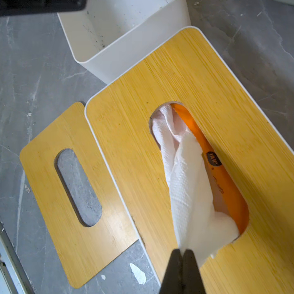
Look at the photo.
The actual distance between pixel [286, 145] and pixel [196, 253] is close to 101 mm.
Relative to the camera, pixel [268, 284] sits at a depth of 131 mm.
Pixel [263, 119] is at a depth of 148 mm.
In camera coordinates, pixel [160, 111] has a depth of 178 mm.
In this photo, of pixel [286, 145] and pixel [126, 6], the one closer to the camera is pixel [286, 145].
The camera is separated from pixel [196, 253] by 93 mm.
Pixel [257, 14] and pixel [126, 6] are 199 mm apart.
